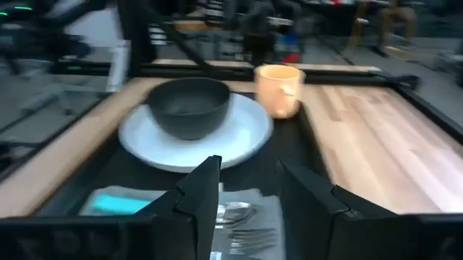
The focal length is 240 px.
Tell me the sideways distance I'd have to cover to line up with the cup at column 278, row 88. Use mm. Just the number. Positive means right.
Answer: 77
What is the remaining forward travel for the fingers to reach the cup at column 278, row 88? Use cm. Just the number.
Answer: 33.2
